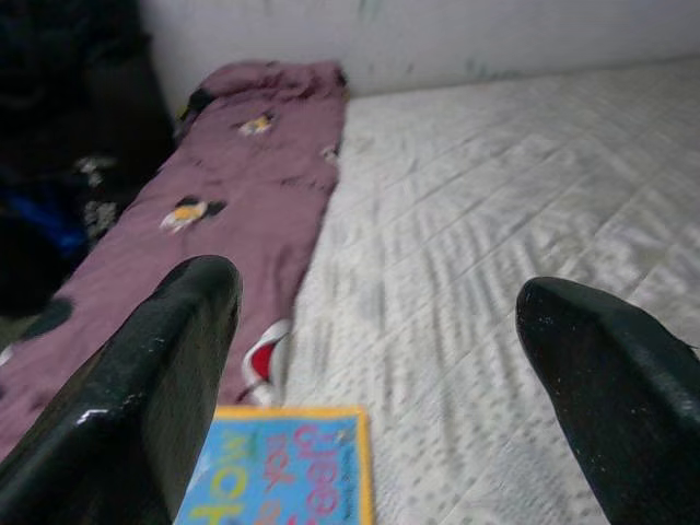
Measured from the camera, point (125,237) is 0.843 metres away.
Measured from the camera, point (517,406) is 0.464 metres away.
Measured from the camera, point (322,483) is 0.413 metres away.
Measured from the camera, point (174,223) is 0.856 metres away.
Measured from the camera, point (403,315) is 0.598 metres away.
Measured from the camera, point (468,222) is 0.757 metres away.
